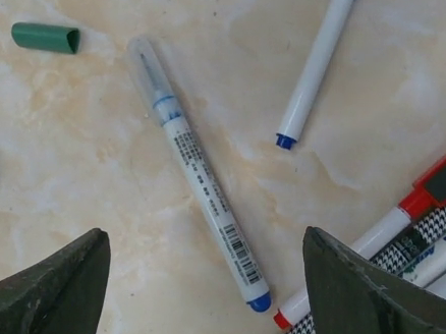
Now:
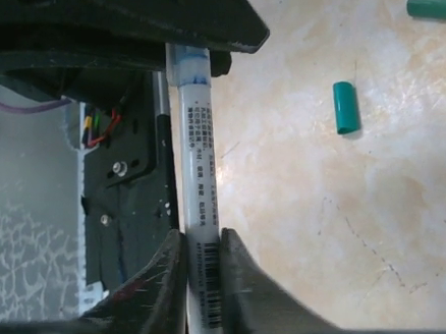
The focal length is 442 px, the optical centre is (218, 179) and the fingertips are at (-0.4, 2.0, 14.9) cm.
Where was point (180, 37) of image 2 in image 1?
out of view
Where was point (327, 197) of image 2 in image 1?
out of view
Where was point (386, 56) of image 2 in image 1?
[6, 94]
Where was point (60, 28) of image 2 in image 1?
out of view
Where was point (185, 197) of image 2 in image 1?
out of view
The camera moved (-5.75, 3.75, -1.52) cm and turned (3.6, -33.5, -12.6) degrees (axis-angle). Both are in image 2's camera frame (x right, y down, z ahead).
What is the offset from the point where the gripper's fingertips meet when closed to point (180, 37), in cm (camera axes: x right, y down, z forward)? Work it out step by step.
Match in image 1: out of view, so can't triangulate
Depth by eye ≈ 13.7 cm
Right of the camera = (x - centre x) · depth / focal length = (180 - 218) · 13.7 / 442 = -1.2 cm
Down from the camera = (y - centre y) · depth / focal length = (37 - 179) · 13.7 / 442 = -4.4 cm
From the fingertips = (right, down, depth) - fingertips = (-1.2, -4.4, 13.7) - (-0.4, 2.0, 14.9) = (-0.8, -6.4, -1.2) cm
Between the fingers? no
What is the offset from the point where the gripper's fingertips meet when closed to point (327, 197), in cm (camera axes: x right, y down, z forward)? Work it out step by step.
Match in image 1: out of view, so can't triangulate
Depth by eye ≈ 27.0 cm
Right of the camera = (x - centre x) · depth / focal length = (327 - 218) · 27.0 / 442 = 6.7 cm
Down from the camera = (y - centre y) · depth / focal length = (197 - 179) · 27.0 / 442 = 1.1 cm
From the fingertips = (right, down, depth) - fingertips = (6.7, 1.1, 27.0) - (-0.4, 2.0, 14.9) = (7.1, -0.9, 12.1) cm
Between the fingers? no
